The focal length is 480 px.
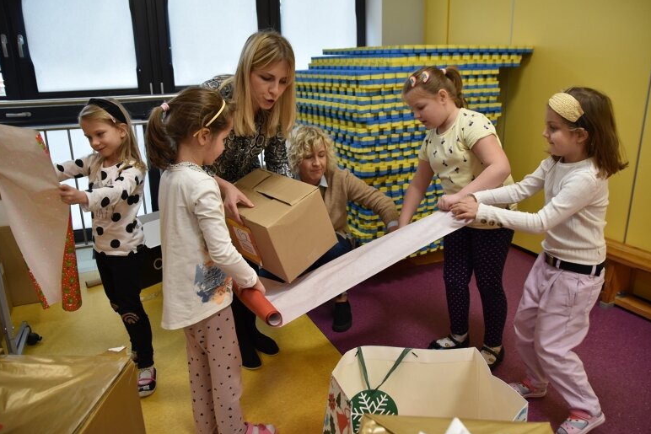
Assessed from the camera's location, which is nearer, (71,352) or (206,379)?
(206,379)

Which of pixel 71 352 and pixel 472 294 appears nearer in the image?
pixel 71 352

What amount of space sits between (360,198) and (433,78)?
868mm

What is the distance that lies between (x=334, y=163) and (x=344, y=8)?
249cm

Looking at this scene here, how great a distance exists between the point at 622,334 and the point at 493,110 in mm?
1571

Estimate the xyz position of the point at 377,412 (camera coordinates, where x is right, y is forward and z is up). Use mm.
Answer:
(164, 1534, -620)

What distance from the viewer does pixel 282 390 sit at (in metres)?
2.08

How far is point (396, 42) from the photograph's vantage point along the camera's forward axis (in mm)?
4276

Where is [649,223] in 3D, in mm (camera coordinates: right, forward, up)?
(1745, 2608, -36)

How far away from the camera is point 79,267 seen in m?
3.44

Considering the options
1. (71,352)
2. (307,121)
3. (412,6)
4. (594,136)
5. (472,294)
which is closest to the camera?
(594,136)

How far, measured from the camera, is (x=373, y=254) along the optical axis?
5.78 feet

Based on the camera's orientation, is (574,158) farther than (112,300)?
No

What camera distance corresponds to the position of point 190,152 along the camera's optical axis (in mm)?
1469

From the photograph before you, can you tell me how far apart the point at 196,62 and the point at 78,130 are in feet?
3.60

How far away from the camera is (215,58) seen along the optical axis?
4.11 meters

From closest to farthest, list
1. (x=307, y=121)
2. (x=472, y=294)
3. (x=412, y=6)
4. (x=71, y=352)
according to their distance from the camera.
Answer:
(x=71, y=352) → (x=472, y=294) → (x=307, y=121) → (x=412, y=6)

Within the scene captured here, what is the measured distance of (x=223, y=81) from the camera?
1873mm

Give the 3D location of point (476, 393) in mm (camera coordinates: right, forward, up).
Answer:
(478, 1531, -557)

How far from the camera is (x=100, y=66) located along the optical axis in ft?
12.5

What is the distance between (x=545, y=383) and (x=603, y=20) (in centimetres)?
203

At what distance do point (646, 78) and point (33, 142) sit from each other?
2850mm

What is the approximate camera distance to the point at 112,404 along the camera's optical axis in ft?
3.61
